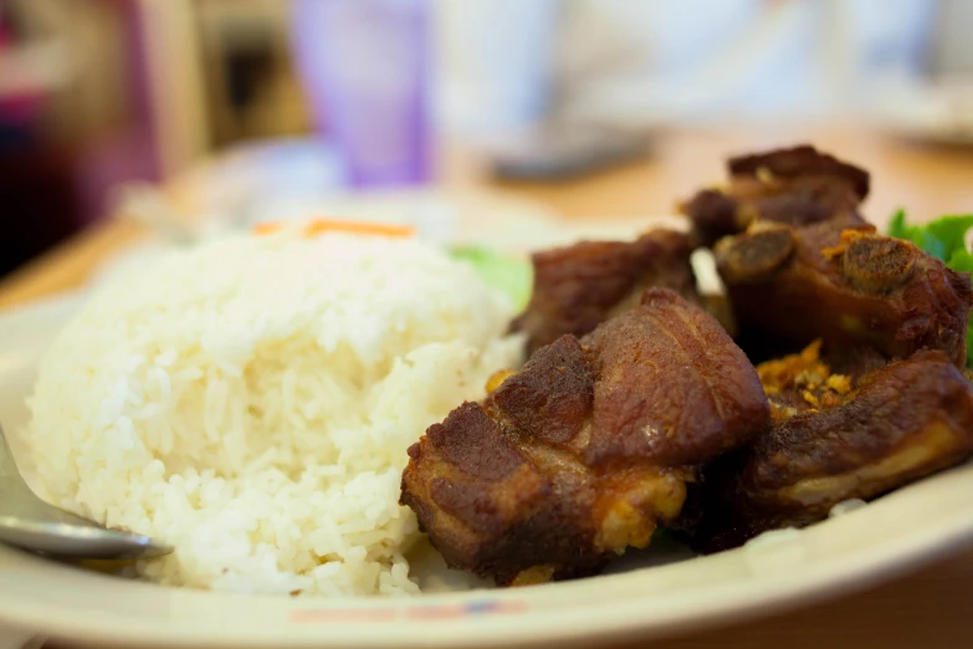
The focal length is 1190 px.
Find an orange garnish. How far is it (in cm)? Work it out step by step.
Location: (357, 228)
Endpoints: (305, 226), (414, 230)
Apparent size = sqrt((414 - 305)**2 + (230 - 226)**2) = 109 px
Actual size ~ 2.7 cm
Depth = focal length * actual size / apparent size = 1190 * 2.7 / 109 = 29.5 cm
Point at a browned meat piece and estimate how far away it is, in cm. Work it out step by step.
Location: (585, 445)
Endpoints: (429, 537), (740, 351)
Apparent size = sqrt((740 - 429)**2 + (537 - 351)**2) = 362 px
Actual size ~ 5.8 cm
Depth = focal length * actual size / apparent size = 1190 * 5.8 / 362 = 19.1 cm
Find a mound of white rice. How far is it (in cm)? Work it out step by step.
Location: (267, 404)
Endpoints: (40, 475), (517, 341)
Apparent size = sqrt((517 - 40)**2 + (475 - 341)**2) = 495 px
Actual size ~ 9.5 cm
Depth = focal length * actual size / apparent size = 1190 * 9.5 / 495 = 22.8 cm
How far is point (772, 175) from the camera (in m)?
0.251
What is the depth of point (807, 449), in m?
0.194
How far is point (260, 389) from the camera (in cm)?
23.3
